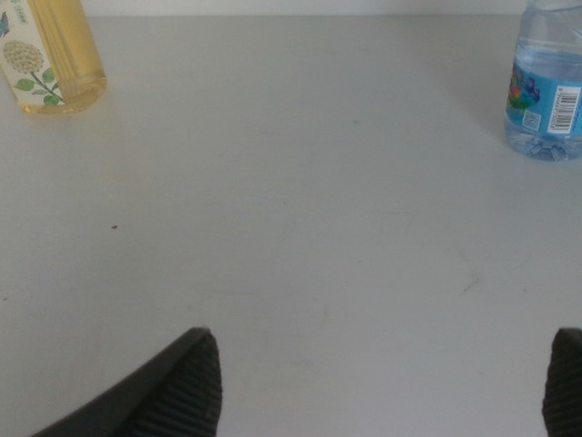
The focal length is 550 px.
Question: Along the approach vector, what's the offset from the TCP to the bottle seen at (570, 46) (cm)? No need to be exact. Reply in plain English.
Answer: The remaining forward travel before the fingers are even with the bottle seen at (570, 46) is 24 cm.

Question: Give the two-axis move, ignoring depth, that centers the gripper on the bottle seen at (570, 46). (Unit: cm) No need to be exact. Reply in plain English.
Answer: To face the bottle seen at (570, 46) head-on, the hand should translate 12 cm to the right and 5 cm up.

